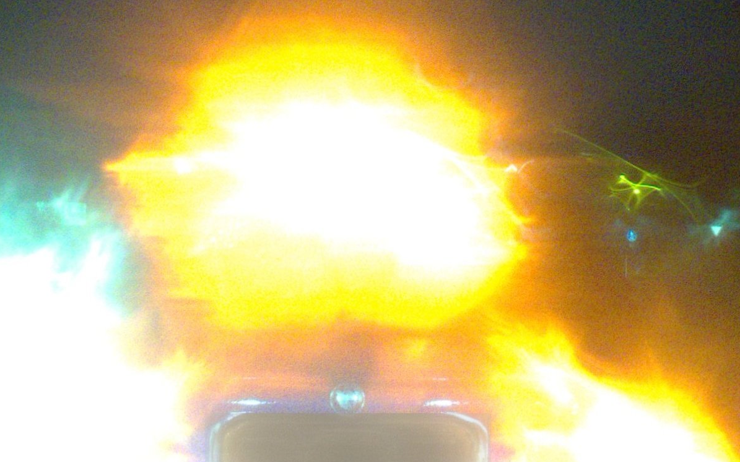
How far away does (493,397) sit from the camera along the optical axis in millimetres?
5265

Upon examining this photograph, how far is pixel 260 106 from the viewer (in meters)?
5.43

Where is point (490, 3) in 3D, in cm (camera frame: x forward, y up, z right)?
(528, 56, 30)

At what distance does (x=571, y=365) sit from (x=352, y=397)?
0.55 metres

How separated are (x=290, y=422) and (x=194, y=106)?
82 centimetres

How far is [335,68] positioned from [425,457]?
99 cm

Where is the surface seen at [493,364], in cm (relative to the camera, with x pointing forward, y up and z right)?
(528, -33, 31)

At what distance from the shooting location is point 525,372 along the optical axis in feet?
17.4

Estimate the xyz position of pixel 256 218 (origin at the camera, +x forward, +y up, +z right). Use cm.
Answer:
(534, 3, -28)

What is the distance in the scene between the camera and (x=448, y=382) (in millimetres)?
5261

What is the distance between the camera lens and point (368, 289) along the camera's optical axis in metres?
5.31

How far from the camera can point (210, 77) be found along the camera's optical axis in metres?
5.36

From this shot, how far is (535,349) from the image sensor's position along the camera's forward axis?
5236 mm

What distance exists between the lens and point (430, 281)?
17.4 ft

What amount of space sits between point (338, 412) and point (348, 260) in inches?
14.9

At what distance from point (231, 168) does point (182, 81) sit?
0.26 metres

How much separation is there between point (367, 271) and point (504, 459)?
0.57 metres

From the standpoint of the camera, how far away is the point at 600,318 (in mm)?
5286
